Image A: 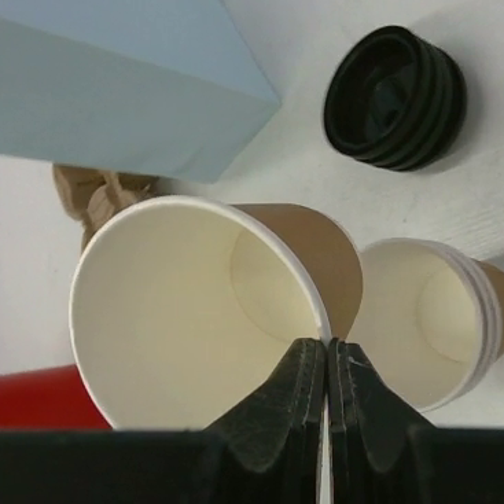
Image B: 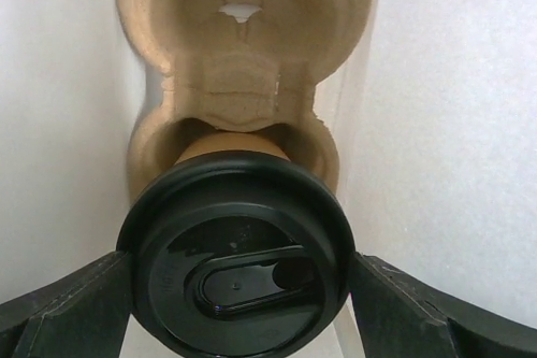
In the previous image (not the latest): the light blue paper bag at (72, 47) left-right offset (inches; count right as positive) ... -6
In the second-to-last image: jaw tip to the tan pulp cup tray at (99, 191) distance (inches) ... 18
